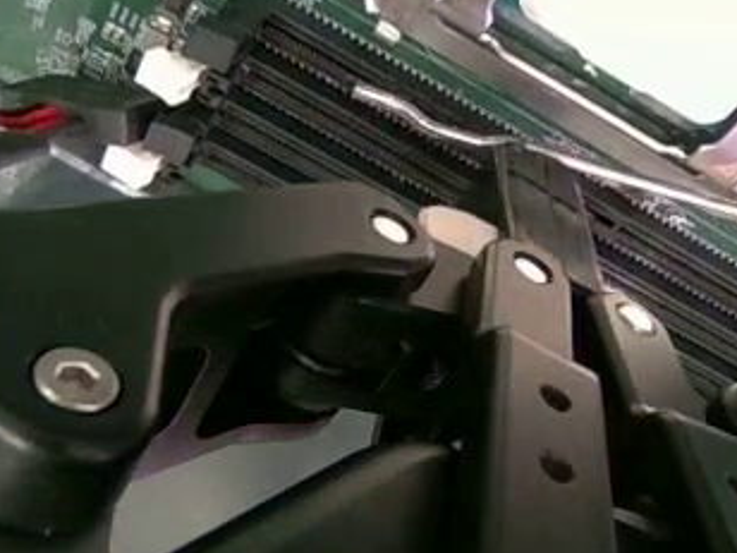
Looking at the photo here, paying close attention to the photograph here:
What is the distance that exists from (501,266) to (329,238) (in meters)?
0.02

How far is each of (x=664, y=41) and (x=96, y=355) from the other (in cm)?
9.9

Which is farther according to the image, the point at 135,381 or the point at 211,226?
the point at 211,226

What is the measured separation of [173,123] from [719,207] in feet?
0.31

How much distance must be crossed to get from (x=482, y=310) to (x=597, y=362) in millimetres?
18

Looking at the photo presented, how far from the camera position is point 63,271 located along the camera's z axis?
8.4cm

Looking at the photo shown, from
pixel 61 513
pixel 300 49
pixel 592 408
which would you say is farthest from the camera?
pixel 300 49

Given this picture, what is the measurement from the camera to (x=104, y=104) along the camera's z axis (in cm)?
15.6

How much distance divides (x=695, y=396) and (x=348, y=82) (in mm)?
79

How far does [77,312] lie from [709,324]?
0.433ft

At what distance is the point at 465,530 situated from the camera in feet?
0.25

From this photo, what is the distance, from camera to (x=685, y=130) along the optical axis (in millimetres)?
152

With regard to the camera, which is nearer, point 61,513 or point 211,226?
point 61,513

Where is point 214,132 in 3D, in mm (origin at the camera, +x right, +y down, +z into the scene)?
(-28, -26, 173)

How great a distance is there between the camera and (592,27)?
0.457 ft

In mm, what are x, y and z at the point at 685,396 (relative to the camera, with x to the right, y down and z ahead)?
(39, 15, 114)

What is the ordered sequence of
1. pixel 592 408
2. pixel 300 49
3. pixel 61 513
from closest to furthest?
pixel 61 513, pixel 592 408, pixel 300 49

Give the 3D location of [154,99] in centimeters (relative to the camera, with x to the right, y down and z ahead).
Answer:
(-3.5, -2.9, 15.9)

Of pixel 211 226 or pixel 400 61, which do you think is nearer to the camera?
pixel 211 226

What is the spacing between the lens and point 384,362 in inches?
4.53

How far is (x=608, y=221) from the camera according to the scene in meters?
0.17

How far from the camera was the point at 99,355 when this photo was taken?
7.8 cm

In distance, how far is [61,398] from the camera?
73mm
